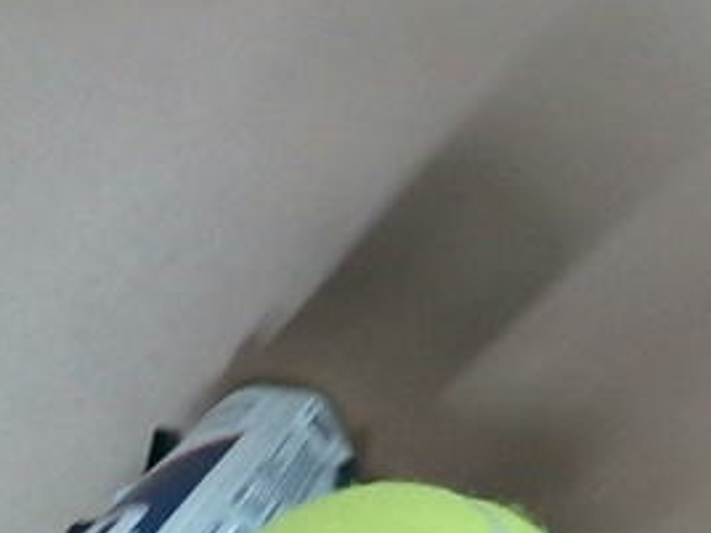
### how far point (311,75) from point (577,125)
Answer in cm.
11.4 centimetres

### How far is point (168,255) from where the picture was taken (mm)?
487 millimetres

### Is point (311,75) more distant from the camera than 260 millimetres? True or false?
True

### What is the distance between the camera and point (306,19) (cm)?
43.2 centimetres

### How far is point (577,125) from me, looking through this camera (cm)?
42.9 centimetres

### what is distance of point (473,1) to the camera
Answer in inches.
16.4 inches

